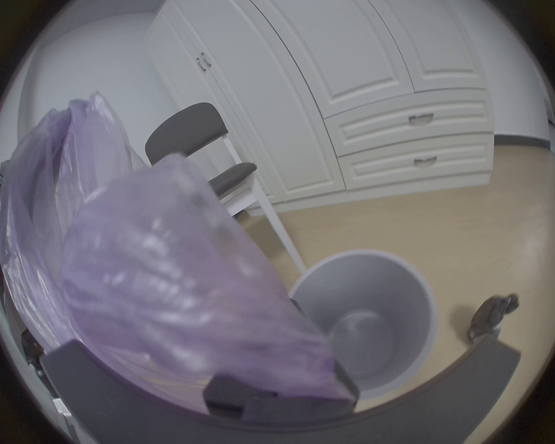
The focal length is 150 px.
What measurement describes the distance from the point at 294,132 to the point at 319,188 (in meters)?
0.32

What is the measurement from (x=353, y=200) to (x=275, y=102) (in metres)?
0.64

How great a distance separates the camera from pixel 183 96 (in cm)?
68.9

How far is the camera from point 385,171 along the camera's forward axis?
57.6 cm

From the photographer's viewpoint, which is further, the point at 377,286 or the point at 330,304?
the point at 330,304

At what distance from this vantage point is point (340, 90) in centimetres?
44.3

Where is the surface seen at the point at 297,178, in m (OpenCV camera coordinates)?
(0.113, -0.245, 0.813)

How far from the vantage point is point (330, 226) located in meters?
0.70

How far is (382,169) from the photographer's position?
58.0 centimetres

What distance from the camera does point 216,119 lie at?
0.55 metres

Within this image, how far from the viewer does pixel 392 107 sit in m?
0.39

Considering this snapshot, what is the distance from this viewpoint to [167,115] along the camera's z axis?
753 mm

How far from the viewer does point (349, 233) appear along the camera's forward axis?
0.61 meters

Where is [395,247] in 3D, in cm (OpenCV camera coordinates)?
(41.6, 9.0, 44.1)

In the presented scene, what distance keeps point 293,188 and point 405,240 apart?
0.63 metres

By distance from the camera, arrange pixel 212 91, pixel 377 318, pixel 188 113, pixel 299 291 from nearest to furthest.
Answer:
pixel 299 291
pixel 377 318
pixel 188 113
pixel 212 91

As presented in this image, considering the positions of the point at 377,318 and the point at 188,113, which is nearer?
the point at 377,318

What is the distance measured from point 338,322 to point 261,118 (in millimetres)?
884

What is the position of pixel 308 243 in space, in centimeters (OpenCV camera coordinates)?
(14.3, 9.7, 68.9)

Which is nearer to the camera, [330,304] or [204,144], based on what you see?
[330,304]

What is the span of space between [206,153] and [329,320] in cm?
116.5

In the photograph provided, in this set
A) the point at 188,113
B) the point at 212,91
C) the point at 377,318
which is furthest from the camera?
the point at 212,91

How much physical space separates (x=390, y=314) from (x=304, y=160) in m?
0.71
